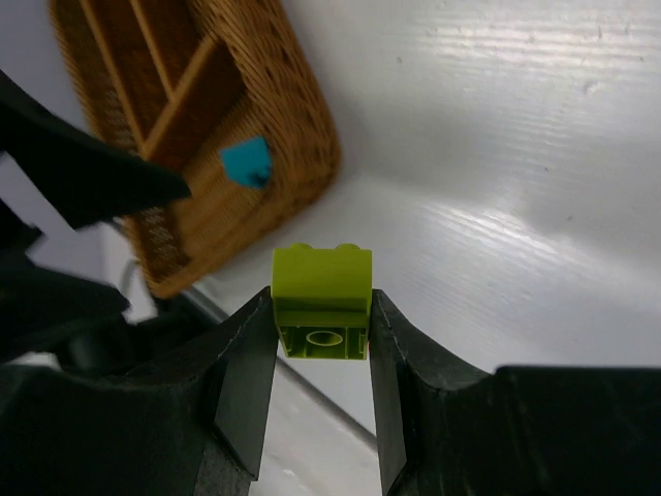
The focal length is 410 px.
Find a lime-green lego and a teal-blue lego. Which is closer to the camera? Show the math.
Lime-green lego: at (322, 286), depth ≈ 12.5 cm
Teal-blue lego: at (246, 160), depth ≈ 25.7 cm
Comparison: 12.5 < 25.7
Answer: lime-green lego
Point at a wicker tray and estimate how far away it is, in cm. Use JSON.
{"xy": [152, 83], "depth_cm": 42.1}
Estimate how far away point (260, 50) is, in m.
0.26
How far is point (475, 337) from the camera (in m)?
0.25
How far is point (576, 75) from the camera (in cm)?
18.5
